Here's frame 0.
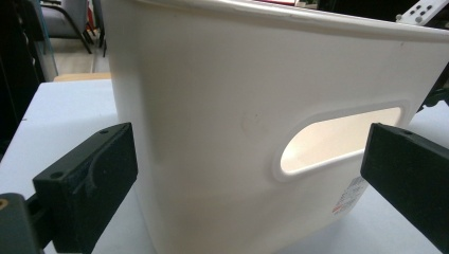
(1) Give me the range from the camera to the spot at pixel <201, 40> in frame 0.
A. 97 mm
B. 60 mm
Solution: B.
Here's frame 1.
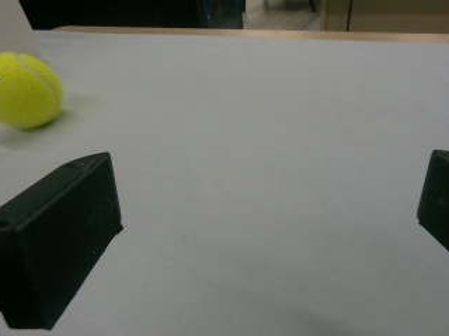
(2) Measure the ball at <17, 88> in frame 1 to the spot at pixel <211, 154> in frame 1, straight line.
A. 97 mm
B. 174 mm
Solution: B.
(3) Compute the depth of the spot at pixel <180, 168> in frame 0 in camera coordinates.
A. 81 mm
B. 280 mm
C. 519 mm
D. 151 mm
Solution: A.
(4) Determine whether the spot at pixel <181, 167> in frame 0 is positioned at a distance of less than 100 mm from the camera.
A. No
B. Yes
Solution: B.
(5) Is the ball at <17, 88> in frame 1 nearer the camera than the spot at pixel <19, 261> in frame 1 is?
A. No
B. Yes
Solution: A.
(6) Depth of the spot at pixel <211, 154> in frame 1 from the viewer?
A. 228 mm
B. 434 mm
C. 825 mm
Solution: A.
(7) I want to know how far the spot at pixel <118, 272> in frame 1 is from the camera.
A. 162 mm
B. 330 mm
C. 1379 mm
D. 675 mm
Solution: A.
